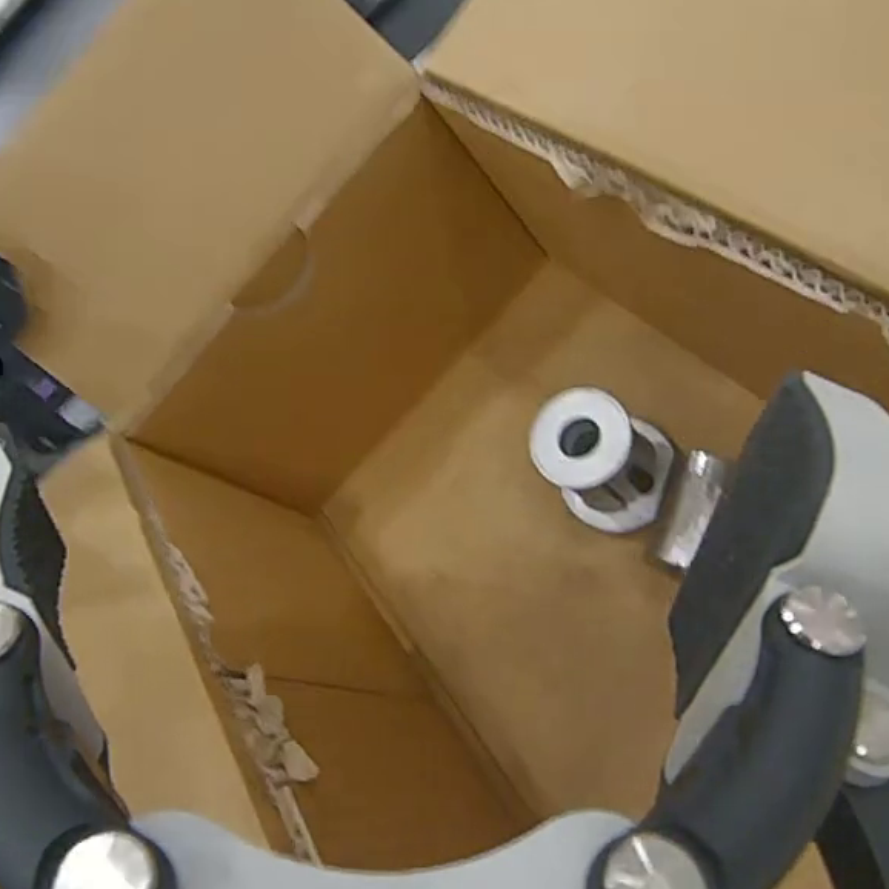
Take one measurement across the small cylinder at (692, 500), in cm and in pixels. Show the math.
Actual size ≈ 5.3 cm
Opposite edges: (667, 566), (711, 454)
Size in the image = √((711 - 667)² + (566 - 454)²) = 120 px
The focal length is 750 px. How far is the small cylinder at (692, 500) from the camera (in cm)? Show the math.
Depth = focal length × actual size / size in the image = 750 × 5.3 / 120 = 33.1 cm
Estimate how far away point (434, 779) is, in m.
0.305
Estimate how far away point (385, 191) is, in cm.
37.1
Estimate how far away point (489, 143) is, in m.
0.339
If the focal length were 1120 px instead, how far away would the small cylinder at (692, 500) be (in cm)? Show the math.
Depth = focal length × actual size / size in the image = 1120 × 5.3 / 120 = 49.5 cm
